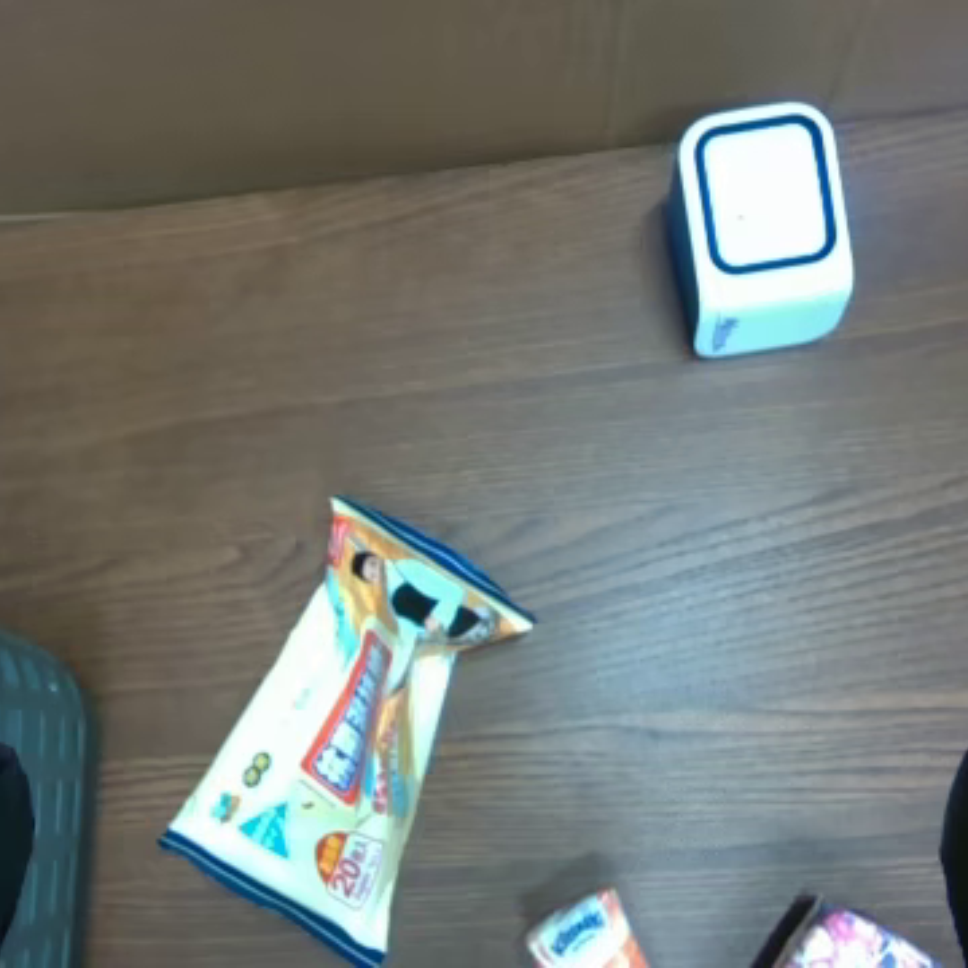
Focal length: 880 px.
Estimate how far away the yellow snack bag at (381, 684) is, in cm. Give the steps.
True size ~ 21.0 cm
Edges: (269, 904), (450, 550)
Size in the image = sqrt((450 - 269)**2 + (904 - 550)**2) = 398 px
Distance from the camera = focal length * true size / size in the image = 880 * 21.0 / 398 = 46.4 cm
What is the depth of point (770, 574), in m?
0.51
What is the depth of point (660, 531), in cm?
52.5
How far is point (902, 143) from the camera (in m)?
0.59
